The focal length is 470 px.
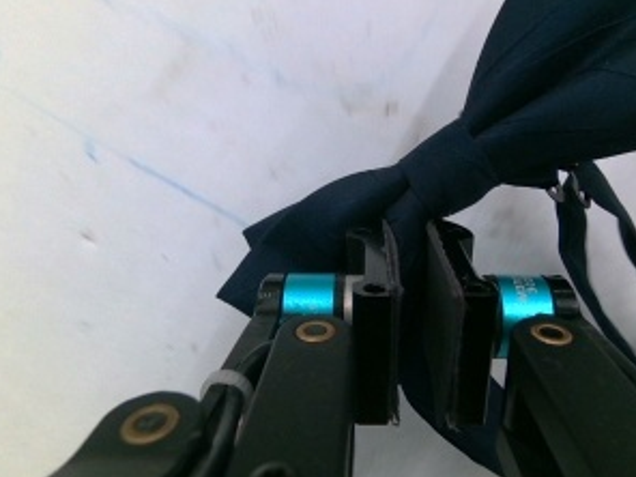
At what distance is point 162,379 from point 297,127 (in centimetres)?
9.9

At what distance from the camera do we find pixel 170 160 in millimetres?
179

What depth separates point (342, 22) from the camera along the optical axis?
17.2 centimetres

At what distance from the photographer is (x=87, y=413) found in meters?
0.170

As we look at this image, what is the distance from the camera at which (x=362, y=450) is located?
0.476 ft

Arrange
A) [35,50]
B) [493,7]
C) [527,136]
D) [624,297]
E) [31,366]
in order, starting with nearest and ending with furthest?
[527,136]
[624,297]
[493,7]
[31,366]
[35,50]

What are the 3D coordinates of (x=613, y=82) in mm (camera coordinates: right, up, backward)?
(52, 28, -77)

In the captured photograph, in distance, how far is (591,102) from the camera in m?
0.079

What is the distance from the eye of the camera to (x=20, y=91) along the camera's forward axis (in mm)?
202

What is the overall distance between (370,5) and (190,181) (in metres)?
0.093

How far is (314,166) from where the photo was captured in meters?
0.165

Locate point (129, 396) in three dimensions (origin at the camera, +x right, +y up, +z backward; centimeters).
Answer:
(-6.4, -5.5, -16.8)

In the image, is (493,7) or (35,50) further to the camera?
(35,50)

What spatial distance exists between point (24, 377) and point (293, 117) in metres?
0.136

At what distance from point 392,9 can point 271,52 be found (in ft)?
0.155

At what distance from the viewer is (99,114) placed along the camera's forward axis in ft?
0.625

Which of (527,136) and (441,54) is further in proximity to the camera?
(441,54)

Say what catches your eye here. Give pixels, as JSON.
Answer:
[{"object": "navy bow tie", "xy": [594, 76]}]
